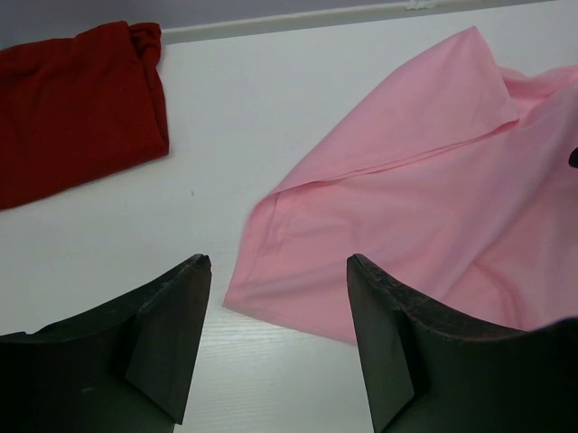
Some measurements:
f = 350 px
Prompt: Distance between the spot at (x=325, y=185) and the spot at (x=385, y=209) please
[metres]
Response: 0.072 m.

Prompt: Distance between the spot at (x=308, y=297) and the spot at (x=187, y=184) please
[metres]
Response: 0.195 m.

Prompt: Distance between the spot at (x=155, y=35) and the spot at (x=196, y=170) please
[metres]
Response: 0.215 m.

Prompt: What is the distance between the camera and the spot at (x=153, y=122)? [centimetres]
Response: 42.6 cm.

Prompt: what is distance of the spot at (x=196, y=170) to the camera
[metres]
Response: 0.425 m.

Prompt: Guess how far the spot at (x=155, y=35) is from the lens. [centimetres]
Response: 48.2 cm.

